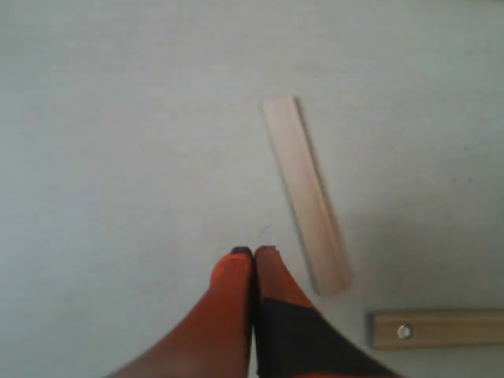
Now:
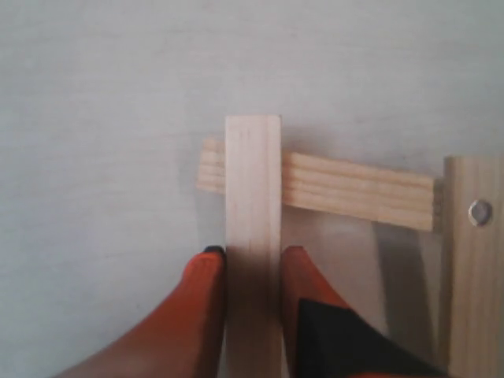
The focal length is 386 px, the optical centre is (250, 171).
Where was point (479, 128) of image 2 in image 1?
out of view
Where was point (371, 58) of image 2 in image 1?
out of view
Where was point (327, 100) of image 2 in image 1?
out of view
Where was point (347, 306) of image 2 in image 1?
on the gripper
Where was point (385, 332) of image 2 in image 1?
on the gripper
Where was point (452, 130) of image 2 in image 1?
out of view
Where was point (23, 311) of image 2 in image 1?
[319, 56]
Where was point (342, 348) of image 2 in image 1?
on the gripper
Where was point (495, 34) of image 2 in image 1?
out of view
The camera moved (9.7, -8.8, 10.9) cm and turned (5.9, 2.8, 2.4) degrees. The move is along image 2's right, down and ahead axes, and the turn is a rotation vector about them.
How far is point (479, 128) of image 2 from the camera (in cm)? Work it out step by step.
Match in image 1: out of view, so can't triangulate
Estimated depth ≈ 17.5 cm
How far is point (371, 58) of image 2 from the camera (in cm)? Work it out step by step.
Match in image 1: out of view, so can't triangulate
Estimated depth ≈ 17.0 cm
